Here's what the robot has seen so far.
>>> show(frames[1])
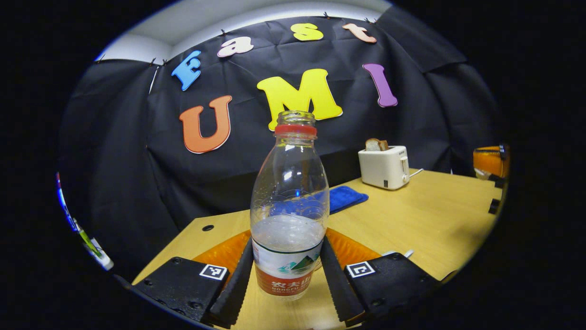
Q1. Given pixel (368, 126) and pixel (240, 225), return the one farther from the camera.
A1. pixel (368, 126)

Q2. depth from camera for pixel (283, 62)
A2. around 59.5 cm

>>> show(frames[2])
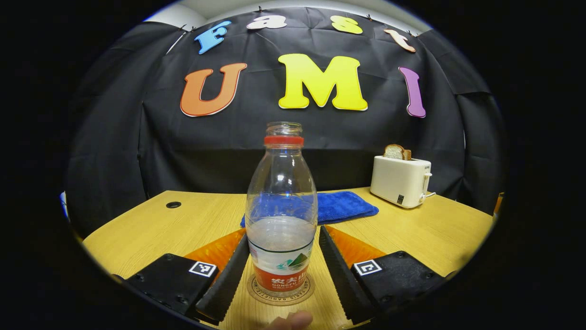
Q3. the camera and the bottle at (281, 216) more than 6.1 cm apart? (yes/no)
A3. yes

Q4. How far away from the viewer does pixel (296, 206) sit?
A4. around 10.1 cm

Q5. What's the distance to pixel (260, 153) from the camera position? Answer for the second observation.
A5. around 49.7 cm

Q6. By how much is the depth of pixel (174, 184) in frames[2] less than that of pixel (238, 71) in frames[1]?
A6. 9.5 cm

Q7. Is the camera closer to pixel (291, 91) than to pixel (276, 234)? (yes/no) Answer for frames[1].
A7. no

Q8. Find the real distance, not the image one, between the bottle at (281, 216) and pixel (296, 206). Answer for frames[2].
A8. around 1.4 cm

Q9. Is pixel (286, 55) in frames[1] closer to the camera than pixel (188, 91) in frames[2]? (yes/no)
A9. no

